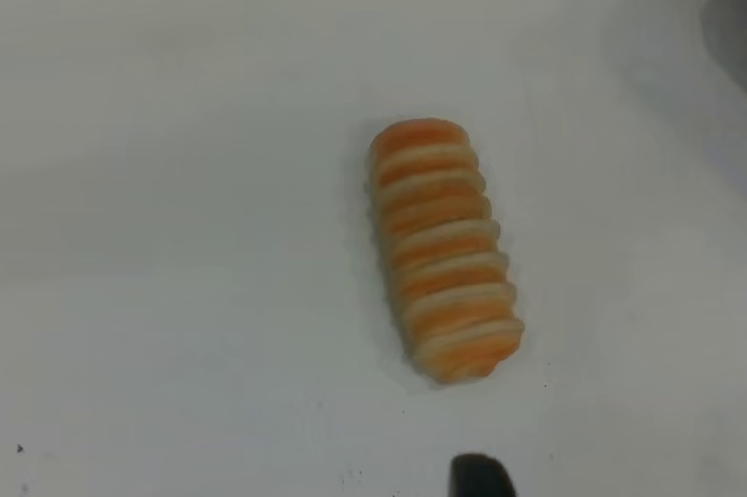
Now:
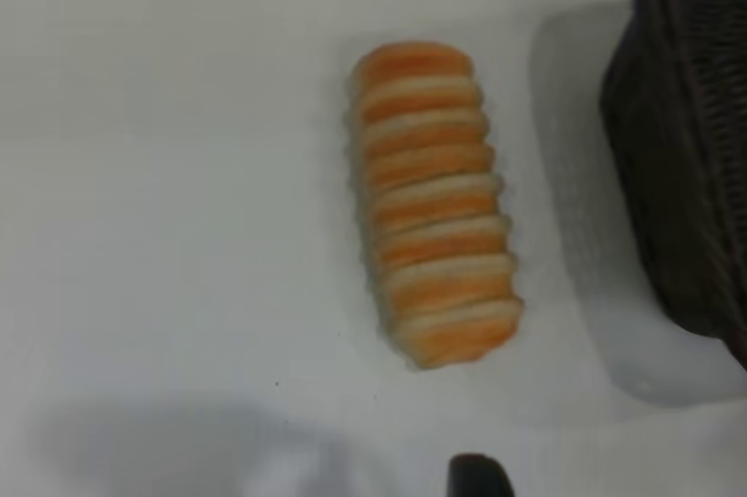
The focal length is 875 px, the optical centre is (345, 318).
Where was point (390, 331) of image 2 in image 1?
[411, 354]
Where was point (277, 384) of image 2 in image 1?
[319, 404]
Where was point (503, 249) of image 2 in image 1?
[502, 279]
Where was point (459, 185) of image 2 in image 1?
[460, 229]
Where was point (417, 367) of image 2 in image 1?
[436, 384]
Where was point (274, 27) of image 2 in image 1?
[304, 120]
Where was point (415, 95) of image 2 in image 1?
[419, 160]
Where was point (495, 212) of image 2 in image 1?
[493, 250]
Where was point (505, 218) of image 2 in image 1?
[502, 255]
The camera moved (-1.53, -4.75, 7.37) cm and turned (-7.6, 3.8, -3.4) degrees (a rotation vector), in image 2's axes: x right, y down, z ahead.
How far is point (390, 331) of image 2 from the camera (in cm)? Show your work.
Same point in image 1: (411, 354)
Lens distortion: small
Corrected for the turn = (411, 354) rotated by (7.6, -3.8, 3.4) degrees = (354, 240)
Shift in y = 240 - 331 = -91 px
Pixels from centre = 240 - 318 = -78 px
Depth = (focal length * move down - pixels from centre * move ahead) / shift = (875 * (-4.75) - (-78) * 7.37) / (-91) = (-4156.25 - (-574.86)) / (-91) = -3581.39 / (-91) = 39.4 cm
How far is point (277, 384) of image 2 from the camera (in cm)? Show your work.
Same point in image 1: (319, 404)
Lens distortion: small
Corrected for the turn = (319, 404) rotated by (7.6, -3.8, 3.4) degrees = (259, 284)
Shift in y = 284 - 384 = -100 px
Pixels from centre = 284 - 318 = -34 px
Depth = (focal length * move down - pixels from centre * move ahead) / shift = (875 * (-4.75) - (-34) * 7.37) / (-100) = (-4156.25 - (-250.58)) / (-100) = -3905.67 / (-100) = 39.1 cm
